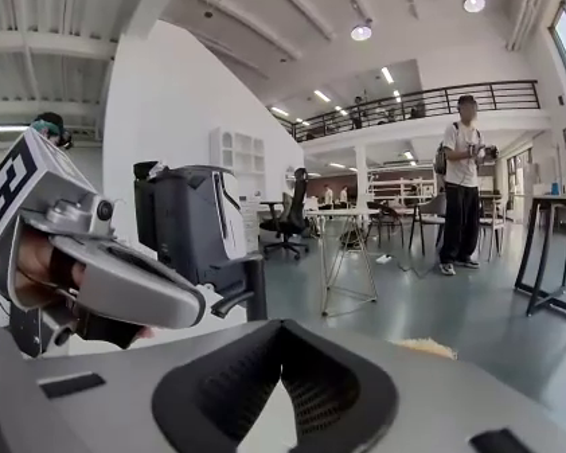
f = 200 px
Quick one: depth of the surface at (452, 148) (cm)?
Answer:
approx. 150 centimeters
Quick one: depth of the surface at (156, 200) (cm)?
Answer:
approx. 156 centimeters
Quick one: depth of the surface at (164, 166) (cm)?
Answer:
approx. 150 centimeters
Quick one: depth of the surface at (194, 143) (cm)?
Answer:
approx. 267 centimeters
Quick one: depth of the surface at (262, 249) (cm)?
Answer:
approx. 305 centimeters
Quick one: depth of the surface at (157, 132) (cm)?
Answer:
approx. 220 centimeters
